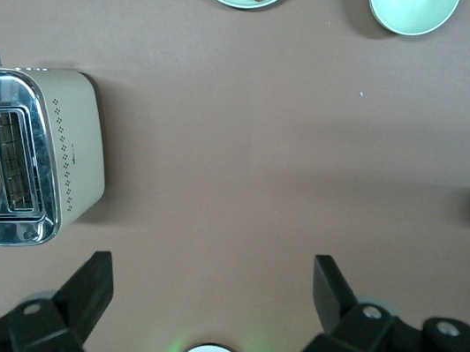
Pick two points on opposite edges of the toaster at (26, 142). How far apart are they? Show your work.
True size ≈ 25.4 cm
Endpoints: (20, 68), (35, 244)
Size in pixels = √((35 − 20)² + (244 − 68)²) = 177 px
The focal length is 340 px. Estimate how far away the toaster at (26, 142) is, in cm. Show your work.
Depth = focal length × true size ÷ size in pixels = 340 × 25.4 ÷ 177 = 48.8 cm
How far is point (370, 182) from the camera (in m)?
0.626
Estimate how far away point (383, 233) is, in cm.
64.5
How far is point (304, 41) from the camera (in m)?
0.581
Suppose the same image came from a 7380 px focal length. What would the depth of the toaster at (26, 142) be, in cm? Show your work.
Depth = focal length × true size ÷ size in pixels = 7380 × 25.4 ÷ 177 = 1059.1 cm
